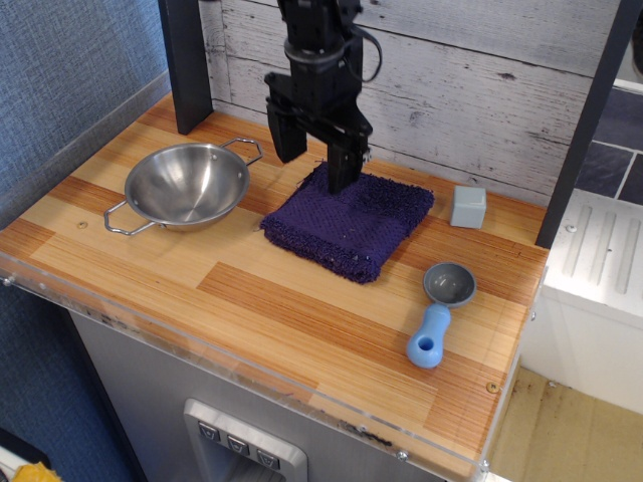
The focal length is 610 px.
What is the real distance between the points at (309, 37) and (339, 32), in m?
0.025
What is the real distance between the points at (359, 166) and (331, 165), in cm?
2.7
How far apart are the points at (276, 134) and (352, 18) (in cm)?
11.3
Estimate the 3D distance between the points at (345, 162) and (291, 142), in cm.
7.1
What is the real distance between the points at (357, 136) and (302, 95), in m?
0.047
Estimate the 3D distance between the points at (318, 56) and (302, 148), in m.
0.118
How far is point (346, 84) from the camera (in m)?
0.427
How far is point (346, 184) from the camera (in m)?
0.464
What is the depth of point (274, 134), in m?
0.475
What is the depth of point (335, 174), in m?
0.443
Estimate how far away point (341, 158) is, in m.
0.426
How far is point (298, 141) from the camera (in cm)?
49.0
